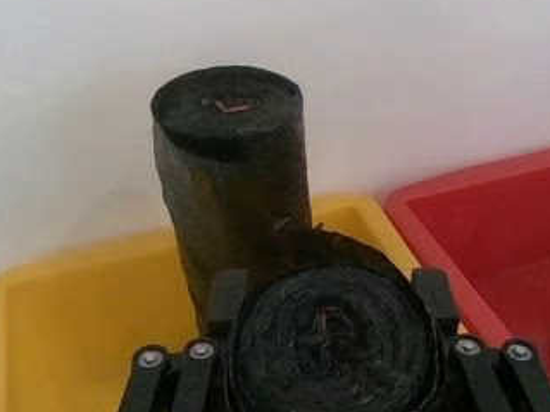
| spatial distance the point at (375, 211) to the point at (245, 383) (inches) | 7.4 |
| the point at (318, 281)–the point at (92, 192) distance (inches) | 6.8 |
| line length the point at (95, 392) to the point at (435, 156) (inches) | 8.0 |
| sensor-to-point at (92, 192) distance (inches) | 11.7 |
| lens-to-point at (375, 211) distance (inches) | 12.4 |
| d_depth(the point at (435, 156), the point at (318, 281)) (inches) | 8.0 |
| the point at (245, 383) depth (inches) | 5.5 |
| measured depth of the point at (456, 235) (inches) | 13.5 |
